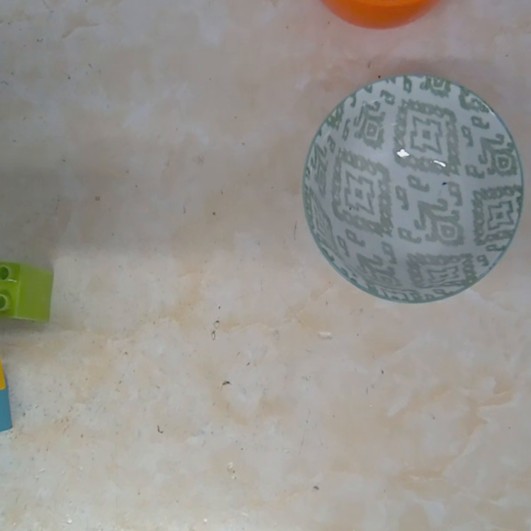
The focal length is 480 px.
**Question:** which way must the patterned bowl at (x=414, y=178) travel sideways to end up centred in the photo?
**Answer:** left

**Question:** Is the 19 centimetres opening of the gripper too small for the patterned bowl at (x=414, y=178)? Return a boolean.
**Answer:** False

